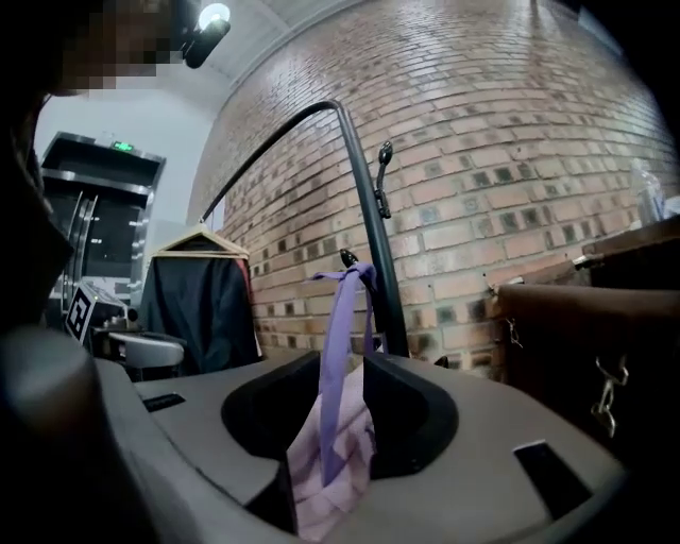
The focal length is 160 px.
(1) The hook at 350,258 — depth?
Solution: 21.2 centimeters
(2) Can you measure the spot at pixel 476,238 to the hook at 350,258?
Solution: 32.8 centimeters
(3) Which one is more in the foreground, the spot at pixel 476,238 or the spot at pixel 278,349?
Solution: the spot at pixel 476,238
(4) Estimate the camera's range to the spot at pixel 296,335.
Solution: 55.7 centimeters
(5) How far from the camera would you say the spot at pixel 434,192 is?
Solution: 35.7 centimeters
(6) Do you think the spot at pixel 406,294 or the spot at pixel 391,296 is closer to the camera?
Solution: the spot at pixel 391,296
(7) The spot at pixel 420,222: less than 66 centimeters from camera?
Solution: yes
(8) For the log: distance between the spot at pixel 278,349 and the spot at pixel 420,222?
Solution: 68.1 centimeters
